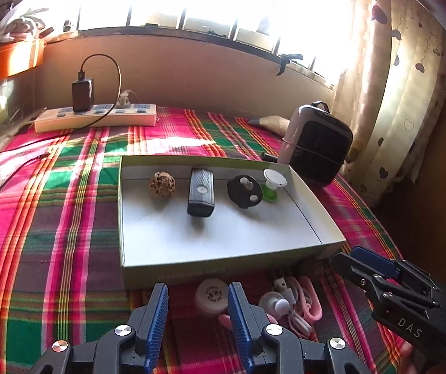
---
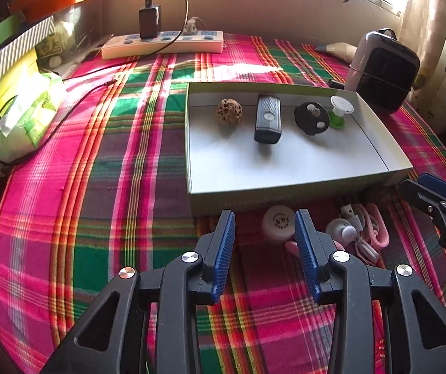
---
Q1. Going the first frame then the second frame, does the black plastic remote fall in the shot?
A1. no

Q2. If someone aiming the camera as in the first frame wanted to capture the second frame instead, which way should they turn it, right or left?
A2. left

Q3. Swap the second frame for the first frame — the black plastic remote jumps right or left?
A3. left

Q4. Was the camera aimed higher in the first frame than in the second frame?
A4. yes

